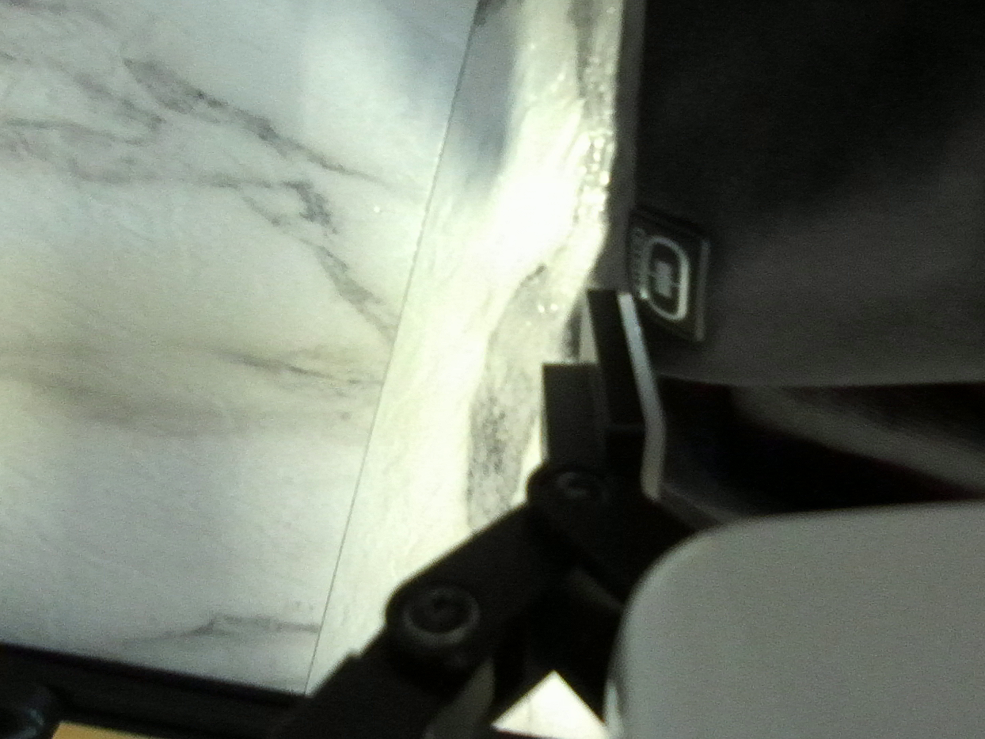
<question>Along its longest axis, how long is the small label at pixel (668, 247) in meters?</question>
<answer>0.021 meters.</answer>
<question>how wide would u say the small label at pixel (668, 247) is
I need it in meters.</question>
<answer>0.015 meters.</answer>
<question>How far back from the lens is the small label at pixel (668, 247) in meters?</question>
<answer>0.163 meters.</answer>
